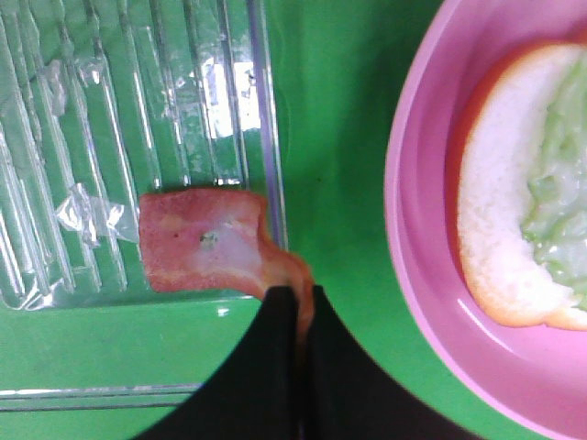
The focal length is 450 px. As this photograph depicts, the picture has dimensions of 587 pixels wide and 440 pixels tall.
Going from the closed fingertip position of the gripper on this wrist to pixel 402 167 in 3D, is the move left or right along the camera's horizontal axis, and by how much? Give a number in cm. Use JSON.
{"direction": "right", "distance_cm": 3.5}

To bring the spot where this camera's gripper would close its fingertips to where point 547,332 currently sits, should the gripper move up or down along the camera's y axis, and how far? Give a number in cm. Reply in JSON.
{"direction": "down", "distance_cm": 1.9}

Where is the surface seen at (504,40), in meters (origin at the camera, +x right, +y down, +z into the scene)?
(0.066, -0.049, 0.142)

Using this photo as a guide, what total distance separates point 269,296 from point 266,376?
0.033m

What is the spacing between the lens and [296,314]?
10.1 centimetres

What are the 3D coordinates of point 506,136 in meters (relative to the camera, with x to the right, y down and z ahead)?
(0.064, -0.019, 0.135)

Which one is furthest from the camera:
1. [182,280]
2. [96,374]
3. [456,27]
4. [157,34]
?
[96,374]

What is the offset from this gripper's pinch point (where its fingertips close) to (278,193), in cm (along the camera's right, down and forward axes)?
(-0.5, -3.4, 5.1)

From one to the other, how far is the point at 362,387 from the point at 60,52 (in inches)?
5.91

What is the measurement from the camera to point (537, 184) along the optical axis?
13.8 centimetres

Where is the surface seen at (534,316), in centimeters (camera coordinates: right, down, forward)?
(8.4, 4.0, 15.7)

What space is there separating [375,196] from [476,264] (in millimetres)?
42

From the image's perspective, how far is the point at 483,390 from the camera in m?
0.160

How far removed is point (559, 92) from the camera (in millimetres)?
130

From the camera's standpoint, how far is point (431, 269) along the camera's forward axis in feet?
0.532

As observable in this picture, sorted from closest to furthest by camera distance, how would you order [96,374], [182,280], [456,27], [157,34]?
[456,27] → [157,34] → [182,280] → [96,374]

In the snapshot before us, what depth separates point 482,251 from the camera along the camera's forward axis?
14.9 centimetres

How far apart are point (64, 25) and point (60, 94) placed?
24 mm

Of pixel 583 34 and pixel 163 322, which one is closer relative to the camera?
pixel 583 34

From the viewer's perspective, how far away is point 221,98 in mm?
161

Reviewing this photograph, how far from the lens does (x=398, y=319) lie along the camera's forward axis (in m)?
0.188

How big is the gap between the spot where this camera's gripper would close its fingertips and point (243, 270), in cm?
6.1

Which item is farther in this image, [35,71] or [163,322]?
[163,322]

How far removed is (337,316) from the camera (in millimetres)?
99
